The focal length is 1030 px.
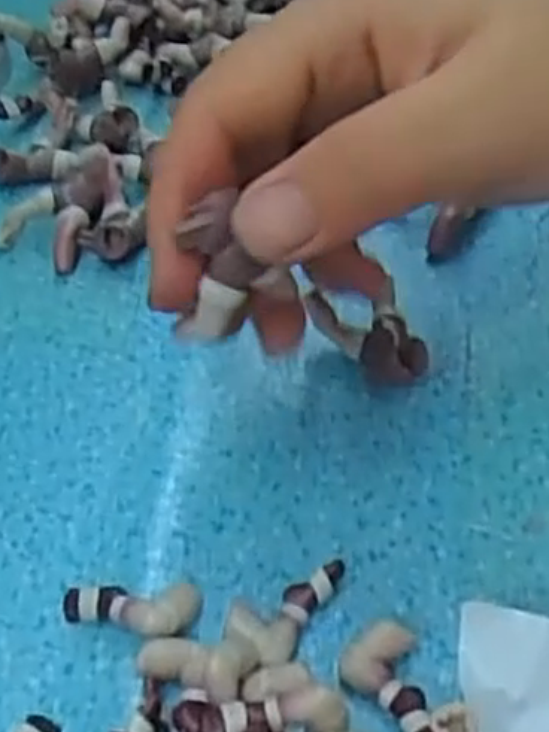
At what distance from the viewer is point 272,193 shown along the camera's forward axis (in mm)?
195

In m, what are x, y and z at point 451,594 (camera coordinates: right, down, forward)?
(0.039, 0.050, 0.235)

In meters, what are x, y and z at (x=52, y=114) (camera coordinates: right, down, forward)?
(-0.077, -0.088, 0.352)

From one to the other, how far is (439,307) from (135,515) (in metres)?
0.10

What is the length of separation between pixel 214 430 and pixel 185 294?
7.2 centimetres

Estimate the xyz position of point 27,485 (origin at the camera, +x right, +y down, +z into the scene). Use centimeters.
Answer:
(-6.1, 2.9, 26.0)

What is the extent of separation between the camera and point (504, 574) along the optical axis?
237 millimetres

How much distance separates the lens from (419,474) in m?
0.26

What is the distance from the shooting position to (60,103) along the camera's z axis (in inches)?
13.75

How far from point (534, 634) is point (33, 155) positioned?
0.22 metres

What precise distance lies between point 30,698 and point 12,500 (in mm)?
52

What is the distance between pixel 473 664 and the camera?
215mm

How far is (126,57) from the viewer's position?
372 millimetres

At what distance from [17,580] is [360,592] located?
3.10 inches

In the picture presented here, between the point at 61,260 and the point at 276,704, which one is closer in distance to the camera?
the point at 276,704

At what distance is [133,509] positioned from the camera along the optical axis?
25.4 centimetres

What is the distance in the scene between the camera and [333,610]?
0.766 feet

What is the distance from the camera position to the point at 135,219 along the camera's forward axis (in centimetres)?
31.2

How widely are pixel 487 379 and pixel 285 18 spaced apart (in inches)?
4.57
